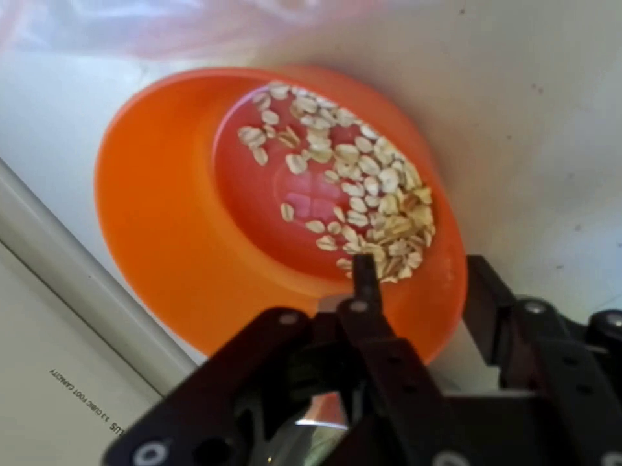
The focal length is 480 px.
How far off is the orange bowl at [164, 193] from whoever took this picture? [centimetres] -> ~17.5 centimetres.
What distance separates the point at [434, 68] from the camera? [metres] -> ~0.145 metres.
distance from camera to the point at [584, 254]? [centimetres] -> ~16.1 centimetres.
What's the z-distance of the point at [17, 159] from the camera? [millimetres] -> ~237 millimetres.
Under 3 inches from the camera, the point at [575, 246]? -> No.
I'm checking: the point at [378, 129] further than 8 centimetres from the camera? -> Yes.
